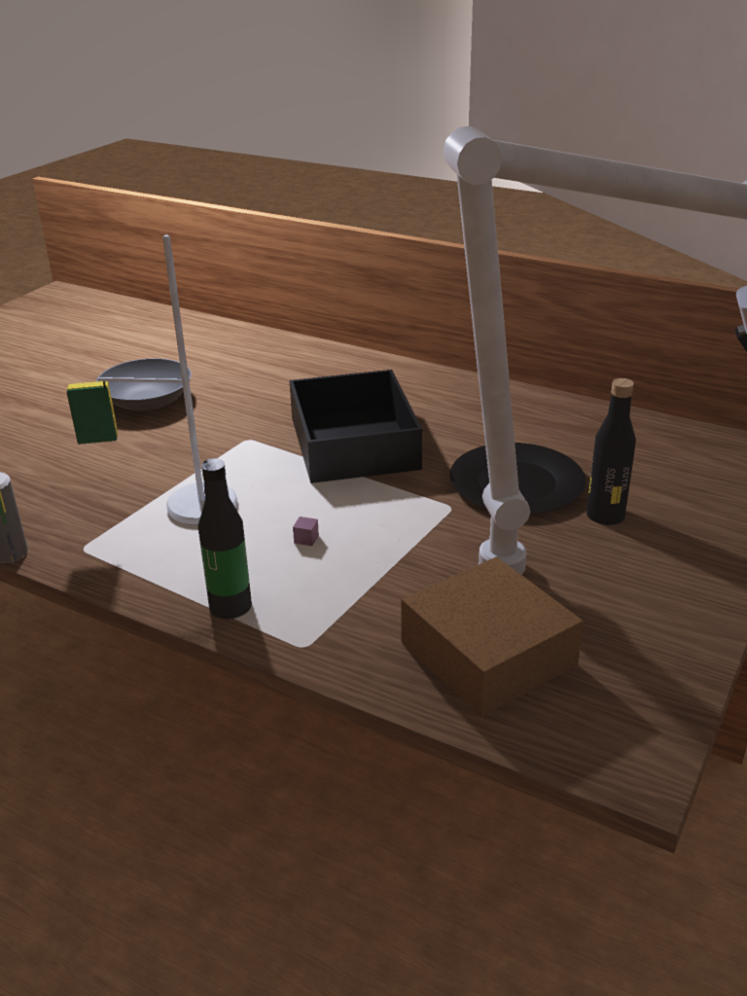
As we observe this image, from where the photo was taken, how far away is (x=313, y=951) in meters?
1.803

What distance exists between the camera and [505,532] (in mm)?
1391

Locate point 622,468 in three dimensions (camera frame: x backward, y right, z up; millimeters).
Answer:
(-1482, 373, 45)

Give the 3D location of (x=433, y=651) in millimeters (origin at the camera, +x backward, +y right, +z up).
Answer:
(-1248, 76, -194)

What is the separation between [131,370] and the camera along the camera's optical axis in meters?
1.963

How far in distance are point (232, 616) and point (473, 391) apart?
783 millimetres

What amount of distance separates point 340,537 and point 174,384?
61.6 centimetres

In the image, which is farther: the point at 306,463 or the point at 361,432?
the point at 361,432

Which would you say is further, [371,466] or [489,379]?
[371,466]

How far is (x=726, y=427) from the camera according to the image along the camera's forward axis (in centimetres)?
179.1

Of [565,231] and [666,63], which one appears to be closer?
[666,63]

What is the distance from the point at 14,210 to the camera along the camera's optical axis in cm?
573.4

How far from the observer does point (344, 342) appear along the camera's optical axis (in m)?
2.132

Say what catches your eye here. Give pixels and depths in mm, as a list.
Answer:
- plate (536, 476): 1655 mm
- cube (305, 531): 1492 mm

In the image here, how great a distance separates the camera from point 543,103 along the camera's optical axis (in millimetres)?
5630

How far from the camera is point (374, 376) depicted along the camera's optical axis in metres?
1.832

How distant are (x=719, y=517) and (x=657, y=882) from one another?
80.0 centimetres

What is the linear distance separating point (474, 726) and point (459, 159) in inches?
25.82
